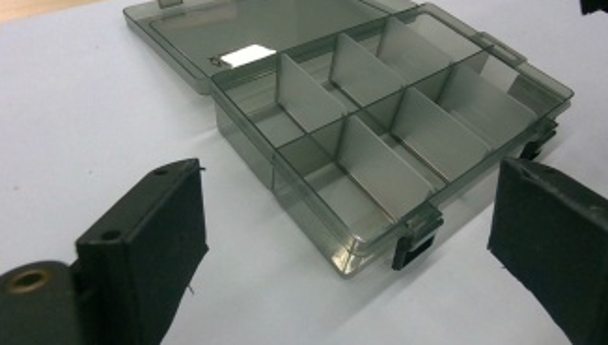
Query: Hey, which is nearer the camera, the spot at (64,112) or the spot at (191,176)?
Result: The spot at (191,176)
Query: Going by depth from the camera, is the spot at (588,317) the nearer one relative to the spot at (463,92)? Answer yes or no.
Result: Yes
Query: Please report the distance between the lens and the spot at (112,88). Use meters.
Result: 0.272 metres
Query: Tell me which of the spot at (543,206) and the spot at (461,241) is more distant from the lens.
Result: The spot at (461,241)
